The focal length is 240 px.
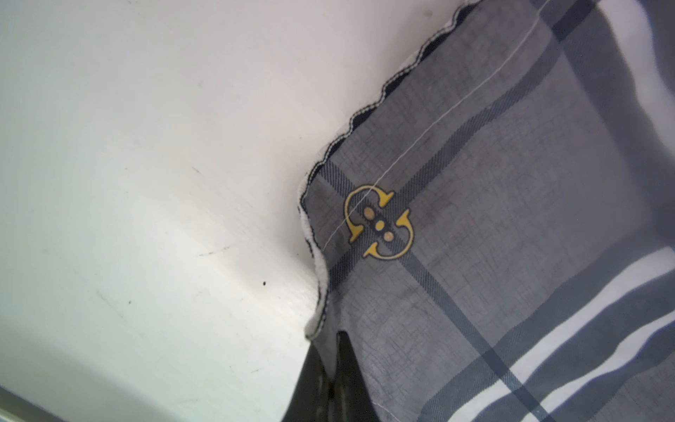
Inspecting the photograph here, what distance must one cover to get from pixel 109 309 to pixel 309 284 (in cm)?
9.8

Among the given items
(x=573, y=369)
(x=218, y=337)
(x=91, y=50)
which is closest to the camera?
(x=91, y=50)

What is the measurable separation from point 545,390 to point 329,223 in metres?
0.172

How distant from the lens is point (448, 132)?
0.345ft

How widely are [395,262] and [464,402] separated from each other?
0.102 metres

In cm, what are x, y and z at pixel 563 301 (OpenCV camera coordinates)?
(12.8, 4.9, 13.1)

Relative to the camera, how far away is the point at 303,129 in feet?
0.340

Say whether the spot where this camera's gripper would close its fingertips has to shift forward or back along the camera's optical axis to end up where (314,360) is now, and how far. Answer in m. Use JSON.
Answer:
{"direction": "back", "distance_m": 0.020}

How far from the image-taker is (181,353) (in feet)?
0.411

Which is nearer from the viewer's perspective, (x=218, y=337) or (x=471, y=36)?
(x=471, y=36)

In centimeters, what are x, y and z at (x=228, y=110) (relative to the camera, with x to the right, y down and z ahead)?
(-4.5, -3.8, 9.9)

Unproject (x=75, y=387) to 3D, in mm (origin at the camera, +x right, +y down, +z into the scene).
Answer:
(-137, 89, 124)

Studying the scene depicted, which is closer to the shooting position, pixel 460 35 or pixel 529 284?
pixel 460 35

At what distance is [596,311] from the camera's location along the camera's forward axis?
135mm

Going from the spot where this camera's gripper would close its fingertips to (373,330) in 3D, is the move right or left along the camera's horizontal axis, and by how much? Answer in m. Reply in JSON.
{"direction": "right", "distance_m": 0.021}

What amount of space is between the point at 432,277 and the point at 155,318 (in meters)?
0.142

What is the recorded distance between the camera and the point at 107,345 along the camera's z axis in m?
0.120

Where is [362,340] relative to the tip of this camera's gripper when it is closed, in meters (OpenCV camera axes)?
(0.015, 0.017, 0.034)

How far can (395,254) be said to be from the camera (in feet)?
0.390

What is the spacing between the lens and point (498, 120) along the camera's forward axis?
0.104 metres

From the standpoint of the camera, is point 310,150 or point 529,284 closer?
point 310,150

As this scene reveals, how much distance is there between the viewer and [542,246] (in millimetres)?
120

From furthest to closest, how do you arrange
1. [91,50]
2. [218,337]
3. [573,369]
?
[573,369] > [218,337] > [91,50]

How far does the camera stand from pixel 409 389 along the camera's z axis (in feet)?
0.456

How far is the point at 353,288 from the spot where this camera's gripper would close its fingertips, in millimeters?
30

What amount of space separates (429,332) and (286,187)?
0.107 meters
